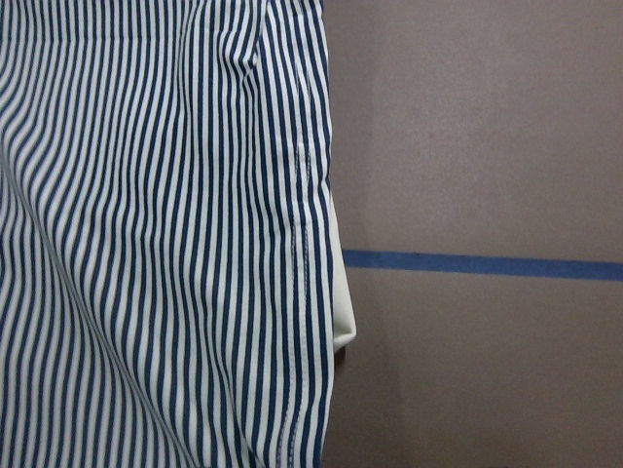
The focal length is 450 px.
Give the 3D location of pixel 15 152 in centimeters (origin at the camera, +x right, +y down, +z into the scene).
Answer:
(-17.7, -4.7, 26.6)

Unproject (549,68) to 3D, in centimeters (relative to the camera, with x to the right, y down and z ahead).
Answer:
(15.0, -10.4, 28.4)

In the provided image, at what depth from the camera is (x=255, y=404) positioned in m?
0.207

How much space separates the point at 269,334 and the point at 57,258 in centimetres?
12.4

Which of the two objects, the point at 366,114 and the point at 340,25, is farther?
the point at 340,25

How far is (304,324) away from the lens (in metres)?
0.217

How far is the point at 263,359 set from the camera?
214 millimetres

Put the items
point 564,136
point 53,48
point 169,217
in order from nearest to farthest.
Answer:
1. point 169,217
2. point 564,136
3. point 53,48

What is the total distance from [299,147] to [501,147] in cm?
12.1

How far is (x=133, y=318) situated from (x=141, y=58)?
165mm

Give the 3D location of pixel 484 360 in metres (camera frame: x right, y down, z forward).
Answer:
(0.087, 0.065, 0.229)

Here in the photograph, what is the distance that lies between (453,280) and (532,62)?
155 mm

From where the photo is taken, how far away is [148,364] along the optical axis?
22.0 centimetres

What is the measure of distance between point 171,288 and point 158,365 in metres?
0.038

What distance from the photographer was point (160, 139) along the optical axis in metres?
0.263

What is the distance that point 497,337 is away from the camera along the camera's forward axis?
0.232 m

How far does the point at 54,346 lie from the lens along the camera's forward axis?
23.2 cm

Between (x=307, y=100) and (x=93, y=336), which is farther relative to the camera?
(x=307, y=100)

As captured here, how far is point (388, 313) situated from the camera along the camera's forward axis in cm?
23.9

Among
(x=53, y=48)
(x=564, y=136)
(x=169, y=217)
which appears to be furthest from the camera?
(x=53, y=48)

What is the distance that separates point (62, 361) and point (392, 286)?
0.576 ft

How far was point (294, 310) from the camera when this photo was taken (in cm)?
21.9

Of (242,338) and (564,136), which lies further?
(564,136)
